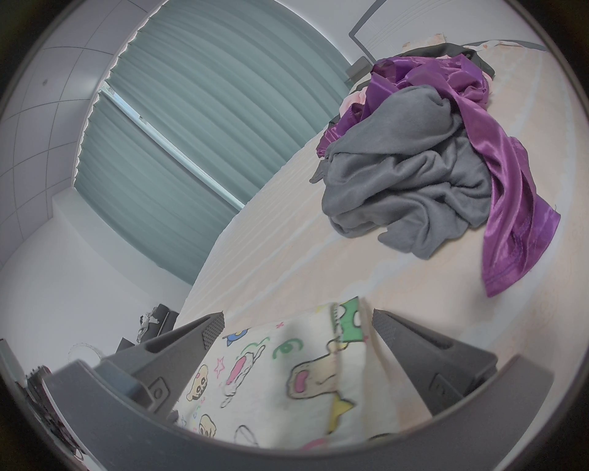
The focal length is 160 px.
[INFO] Euclidean distance the surface at (394, 199) to the surface at (288, 93) (metres): 1.6
[INFO] the surface at (362, 296)-the surface at (282, 163) closer to camera: surface at (362, 296)
[INFO] depth of the surface at (394, 199) (metres): 0.1
